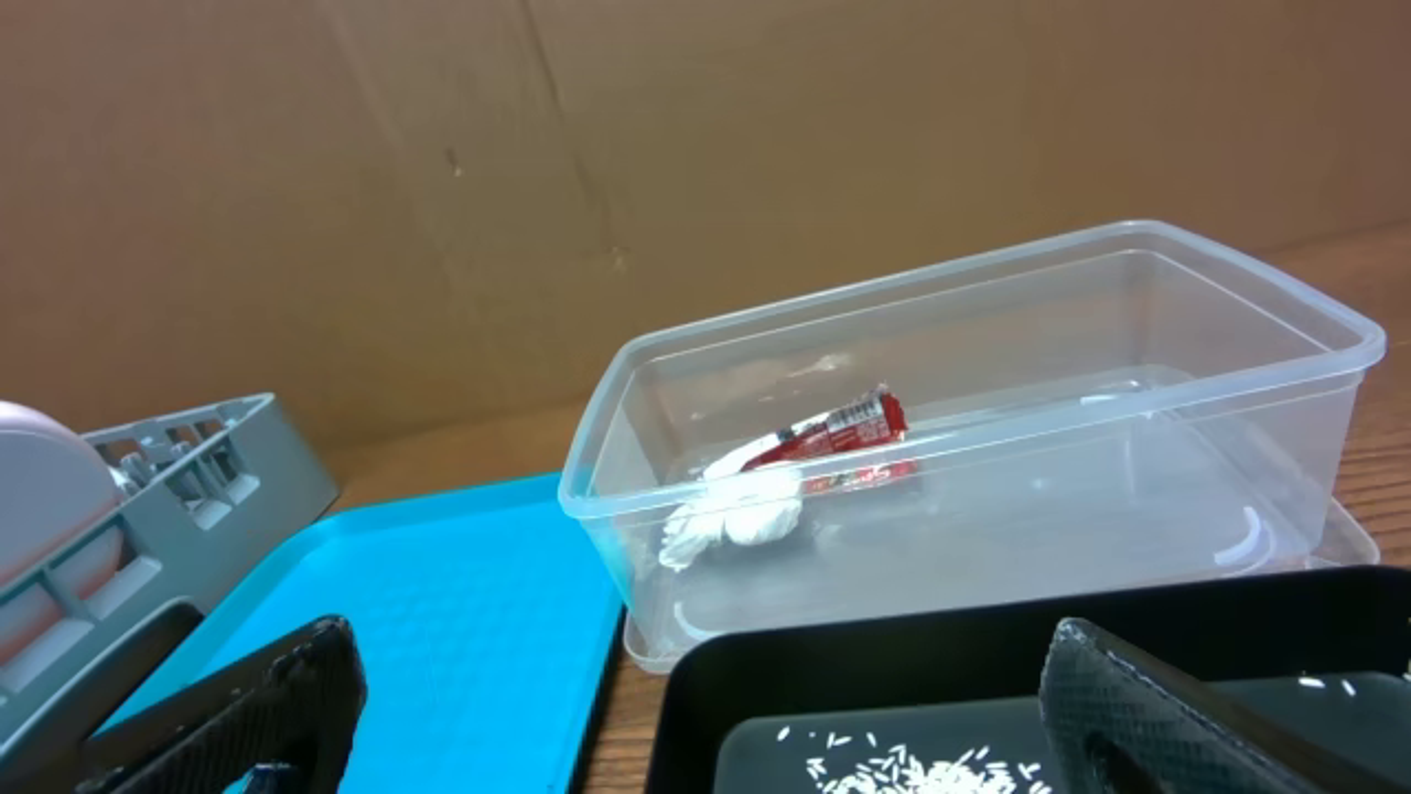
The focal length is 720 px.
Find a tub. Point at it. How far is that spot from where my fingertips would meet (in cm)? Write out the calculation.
Where the fingertips would meet: pixel (698, 657), depth ≈ 9.5 cm
Tub: pixel (1235, 420), depth ≈ 25.5 cm
Ahead = object depth − fingertip depth = 25.5 − 9.5 = 16.0 cm
Right of the fingertips ≈ 19.3 cm
Down from the fingertips ≈ -2.5 cm
Total distance = √(ahead² + right² + down²) = √(16.0² + 19.3² + (-2.5)²) = 25.2 cm
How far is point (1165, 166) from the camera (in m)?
0.531
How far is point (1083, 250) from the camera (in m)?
0.402
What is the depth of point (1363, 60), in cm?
49.0
